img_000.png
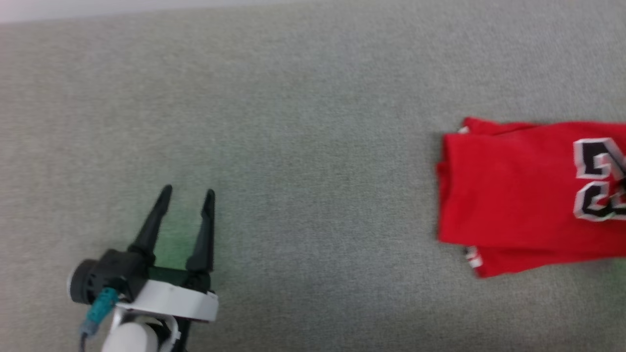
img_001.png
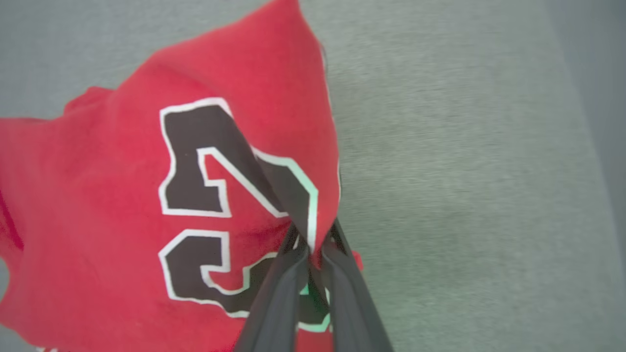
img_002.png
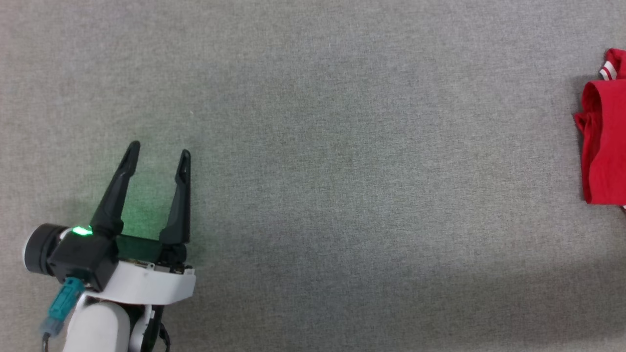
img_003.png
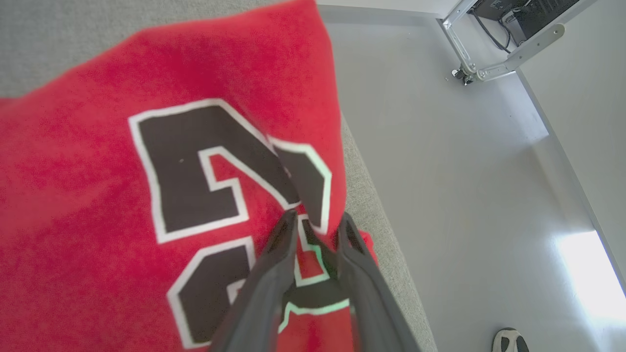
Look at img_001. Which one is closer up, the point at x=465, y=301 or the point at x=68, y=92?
The point at x=465, y=301.
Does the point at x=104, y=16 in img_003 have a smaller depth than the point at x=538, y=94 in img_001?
Yes.
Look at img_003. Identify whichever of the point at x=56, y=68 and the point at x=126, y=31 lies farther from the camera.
The point at x=126, y=31.
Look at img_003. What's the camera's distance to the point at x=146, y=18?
0.157 m.
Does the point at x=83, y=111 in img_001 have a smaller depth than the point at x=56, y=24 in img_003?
No.
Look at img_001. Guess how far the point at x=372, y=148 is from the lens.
0.168 m.
